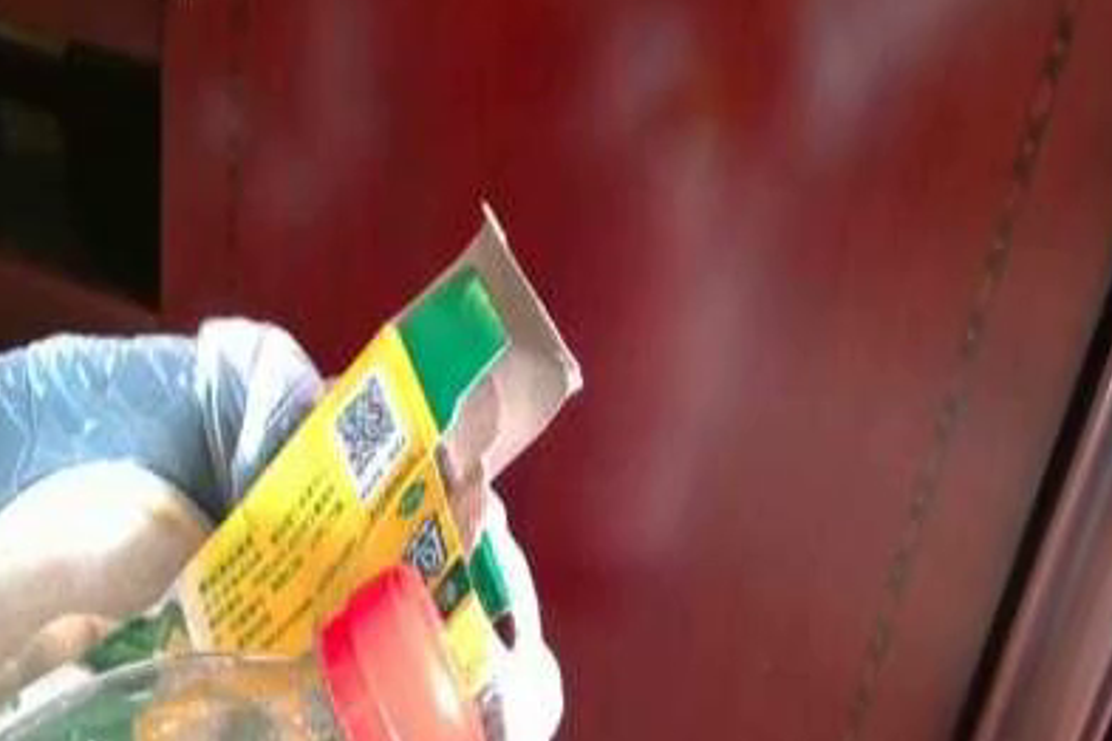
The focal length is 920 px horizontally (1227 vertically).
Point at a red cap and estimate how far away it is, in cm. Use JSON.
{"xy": [408, 722], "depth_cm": 15.4}
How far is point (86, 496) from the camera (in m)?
0.267
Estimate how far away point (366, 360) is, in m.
0.223
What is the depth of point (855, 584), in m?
0.438
